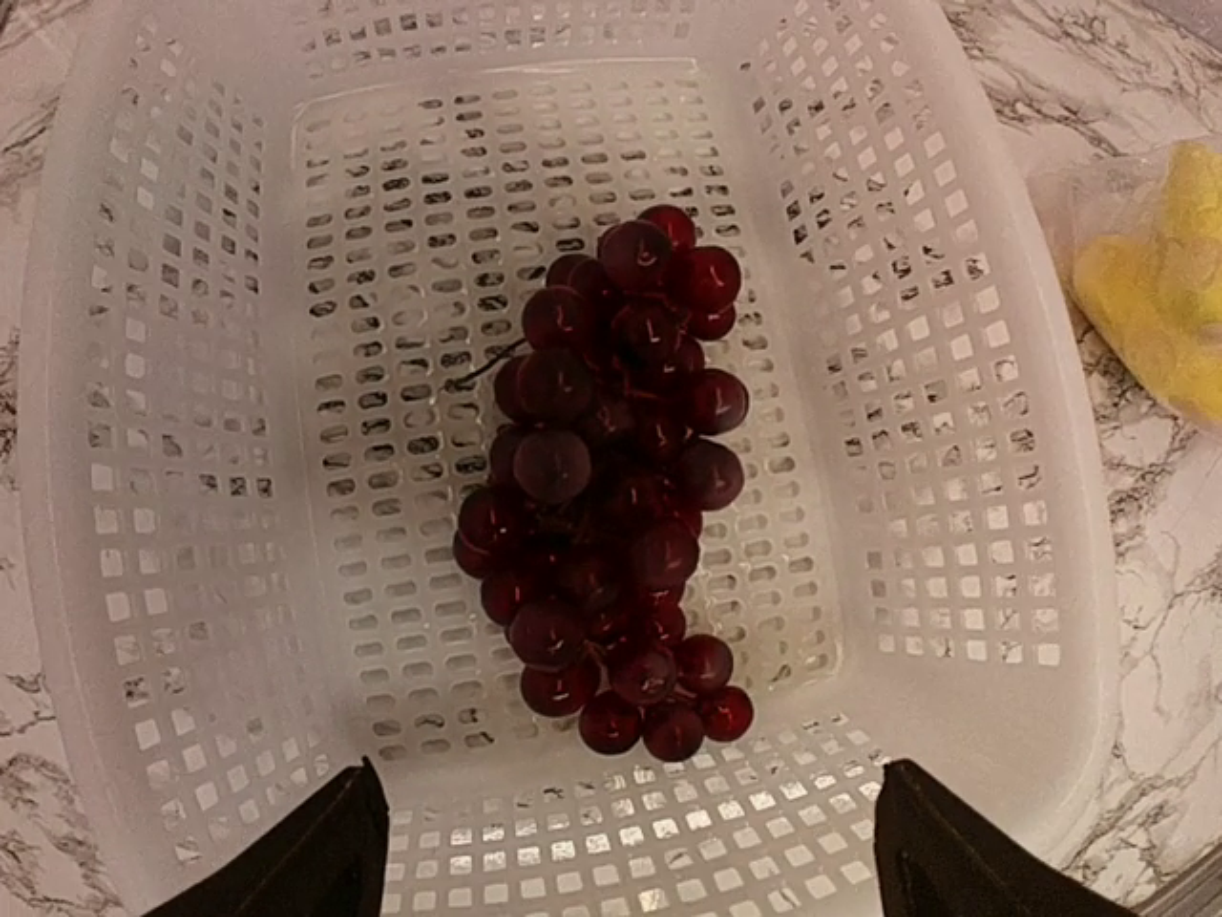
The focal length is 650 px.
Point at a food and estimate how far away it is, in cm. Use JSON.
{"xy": [579, 535], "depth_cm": 18.0}
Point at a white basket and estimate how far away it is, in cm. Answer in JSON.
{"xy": [312, 199], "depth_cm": 22.2}
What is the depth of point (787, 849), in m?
0.162
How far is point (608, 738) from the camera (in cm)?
18.9
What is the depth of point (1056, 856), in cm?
24.5
